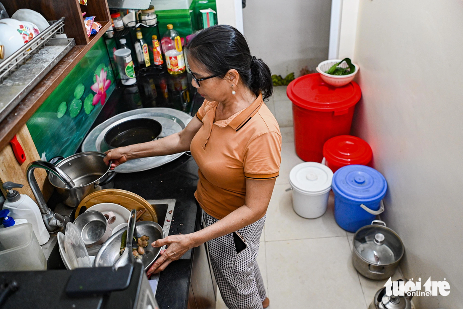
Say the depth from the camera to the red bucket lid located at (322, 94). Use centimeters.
297.3

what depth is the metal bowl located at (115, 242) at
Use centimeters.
173.8

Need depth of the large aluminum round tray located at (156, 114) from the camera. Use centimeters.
240.0

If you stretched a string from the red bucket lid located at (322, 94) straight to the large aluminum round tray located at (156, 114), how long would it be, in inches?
45.2

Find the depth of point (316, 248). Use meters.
2.683

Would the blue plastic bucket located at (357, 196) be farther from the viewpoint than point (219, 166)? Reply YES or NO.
YES

